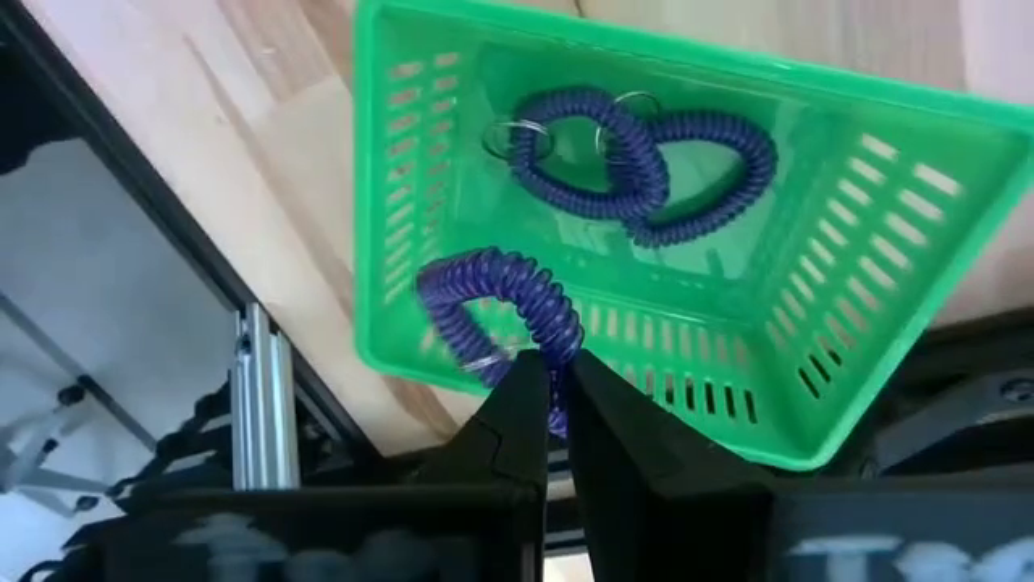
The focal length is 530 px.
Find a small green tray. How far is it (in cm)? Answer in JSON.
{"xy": [810, 291], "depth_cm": 17.3}
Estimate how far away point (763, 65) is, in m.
0.108
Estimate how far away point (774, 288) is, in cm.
19.0
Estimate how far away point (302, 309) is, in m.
0.241
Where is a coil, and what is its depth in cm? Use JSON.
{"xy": [546, 351], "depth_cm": 10.3}
